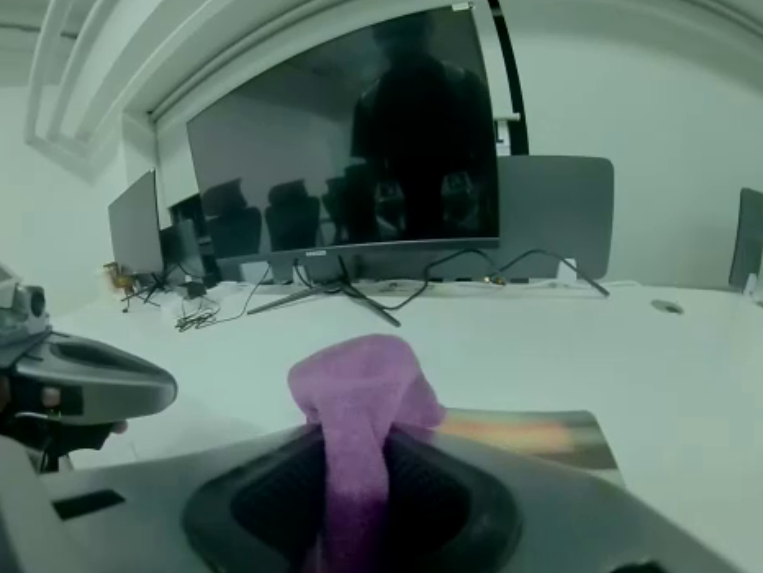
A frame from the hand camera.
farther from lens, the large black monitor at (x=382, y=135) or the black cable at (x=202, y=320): the black cable
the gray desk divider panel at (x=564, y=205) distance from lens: 367 mm
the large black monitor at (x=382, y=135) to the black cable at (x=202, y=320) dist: 510 mm
